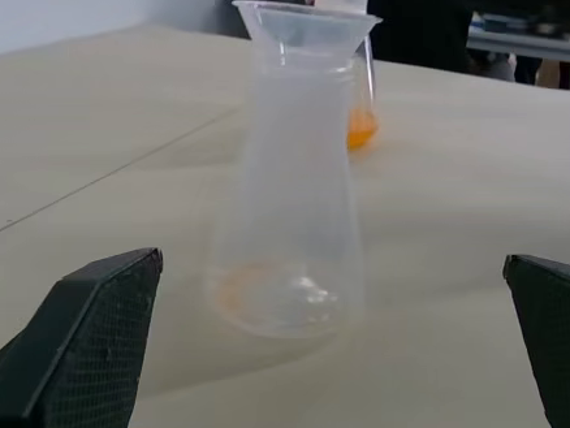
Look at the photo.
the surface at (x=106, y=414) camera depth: 7 cm.
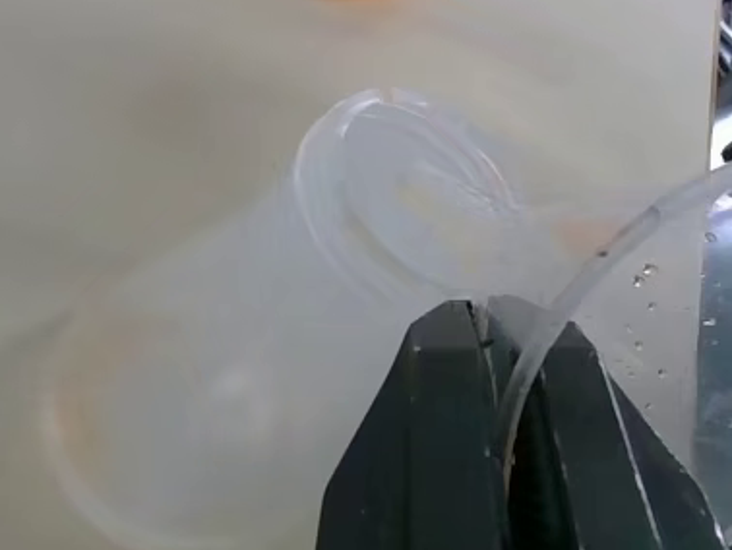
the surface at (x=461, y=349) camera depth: 8 cm.
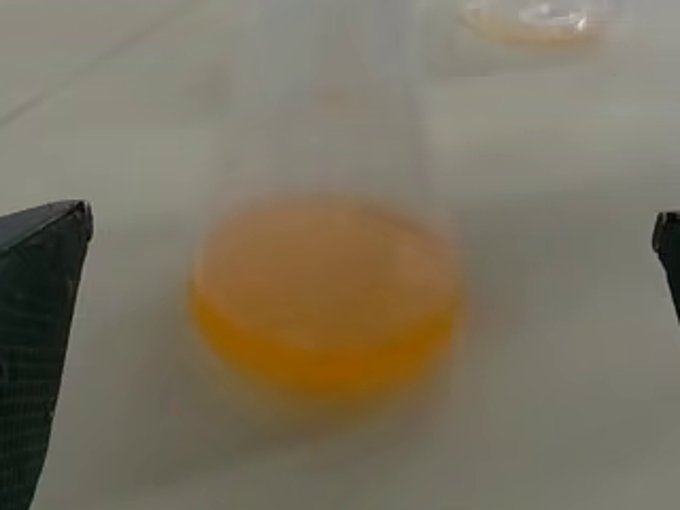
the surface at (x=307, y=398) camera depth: 23 cm.
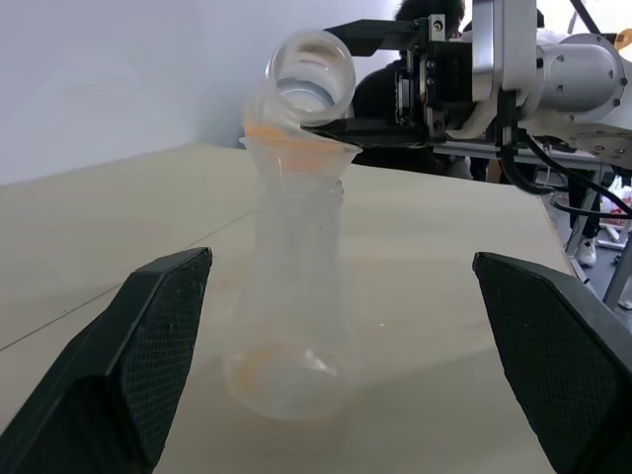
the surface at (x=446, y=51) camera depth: 20 cm.
